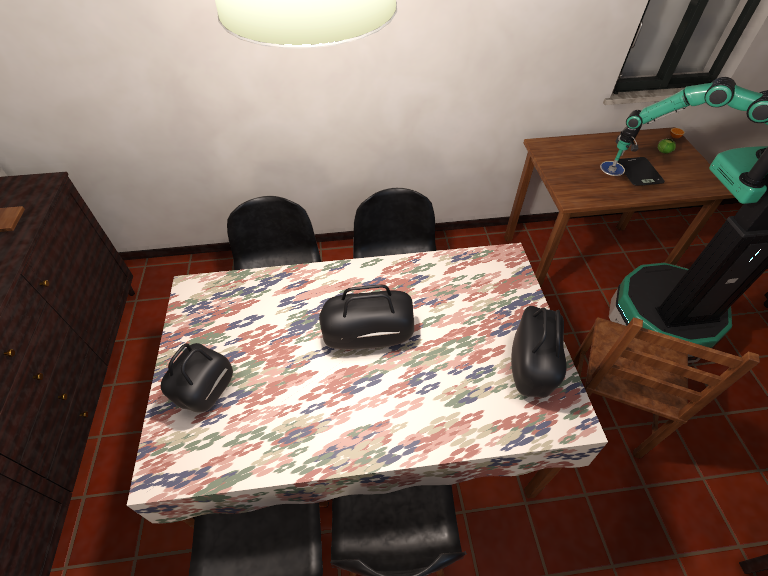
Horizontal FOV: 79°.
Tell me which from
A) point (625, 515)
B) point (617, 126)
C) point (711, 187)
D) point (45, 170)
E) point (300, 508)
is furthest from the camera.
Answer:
point (617, 126)

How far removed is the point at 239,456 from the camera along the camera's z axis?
1.479 meters

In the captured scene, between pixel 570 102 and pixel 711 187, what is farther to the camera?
pixel 570 102

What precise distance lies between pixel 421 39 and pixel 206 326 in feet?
5.385

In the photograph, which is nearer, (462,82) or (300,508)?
(300,508)

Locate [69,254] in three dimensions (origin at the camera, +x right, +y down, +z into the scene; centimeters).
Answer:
(-148.3, -15.8, 218.5)

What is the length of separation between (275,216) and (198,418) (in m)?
1.061

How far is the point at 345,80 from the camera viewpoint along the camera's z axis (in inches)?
91.05

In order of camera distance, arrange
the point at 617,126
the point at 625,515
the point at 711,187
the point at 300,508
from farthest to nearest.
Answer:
the point at 617,126, the point at 711,187, the point at 625,515, the point at 300,508

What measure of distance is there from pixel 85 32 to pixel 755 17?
127.96 inches

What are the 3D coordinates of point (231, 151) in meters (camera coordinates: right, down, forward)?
(-0.835, -0.748, 2.538)

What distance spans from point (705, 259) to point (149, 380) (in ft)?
9.263

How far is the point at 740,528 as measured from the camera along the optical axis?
2.028 meters

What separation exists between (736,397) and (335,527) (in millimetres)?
2177

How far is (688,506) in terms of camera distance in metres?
2.085

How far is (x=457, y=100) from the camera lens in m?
2.474

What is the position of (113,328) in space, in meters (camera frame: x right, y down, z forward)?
(-1.461, 0.219, 2.502)

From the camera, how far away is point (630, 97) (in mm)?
2580

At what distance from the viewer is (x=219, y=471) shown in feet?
4.756

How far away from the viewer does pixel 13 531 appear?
5.490ft

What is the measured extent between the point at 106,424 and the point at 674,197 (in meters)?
3.048

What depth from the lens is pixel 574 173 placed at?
239.8cm

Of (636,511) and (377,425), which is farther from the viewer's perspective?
(636,511)
